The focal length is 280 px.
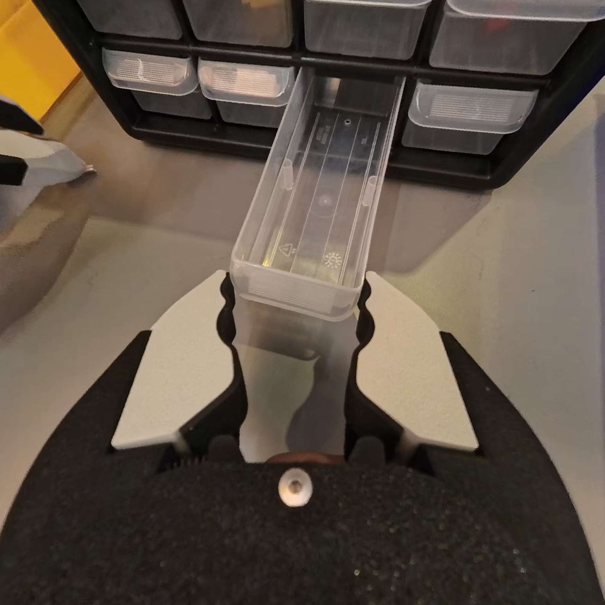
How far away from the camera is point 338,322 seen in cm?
16.1

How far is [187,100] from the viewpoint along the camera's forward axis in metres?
0.18

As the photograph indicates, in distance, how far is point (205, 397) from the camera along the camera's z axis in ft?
0.23

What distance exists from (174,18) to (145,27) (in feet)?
0.06

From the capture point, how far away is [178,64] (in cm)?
15.3

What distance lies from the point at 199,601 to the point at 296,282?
0.295 feet

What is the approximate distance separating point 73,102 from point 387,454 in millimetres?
342

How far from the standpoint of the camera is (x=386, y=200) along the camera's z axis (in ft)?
0.61

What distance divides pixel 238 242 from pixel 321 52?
10.8 centimetres

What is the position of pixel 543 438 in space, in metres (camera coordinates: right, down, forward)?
(0.117, 0.066, 0.138)

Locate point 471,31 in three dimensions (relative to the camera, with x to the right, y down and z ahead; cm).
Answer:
(7.2, -11.5, 11.6)

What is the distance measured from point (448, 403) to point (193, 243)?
16.9 centimetres

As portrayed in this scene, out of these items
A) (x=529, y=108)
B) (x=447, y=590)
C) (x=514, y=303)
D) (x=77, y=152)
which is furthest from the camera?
(x=77, y=152)

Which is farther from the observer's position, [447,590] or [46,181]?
[46,181]

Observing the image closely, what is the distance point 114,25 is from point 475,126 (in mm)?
198

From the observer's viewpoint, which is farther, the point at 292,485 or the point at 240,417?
the point at 240,417

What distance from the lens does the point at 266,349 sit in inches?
6.23

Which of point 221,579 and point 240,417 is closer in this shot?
point 221,579

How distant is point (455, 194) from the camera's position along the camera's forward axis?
0.18 metres

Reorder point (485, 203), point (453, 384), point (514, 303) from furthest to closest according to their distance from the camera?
point (485, 203) → point (514, 303) → point (453, 384)

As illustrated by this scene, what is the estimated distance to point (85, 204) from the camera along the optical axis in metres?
0.20

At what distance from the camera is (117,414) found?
0.07 m

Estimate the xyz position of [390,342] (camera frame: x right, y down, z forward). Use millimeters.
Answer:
(27, 12, 86)
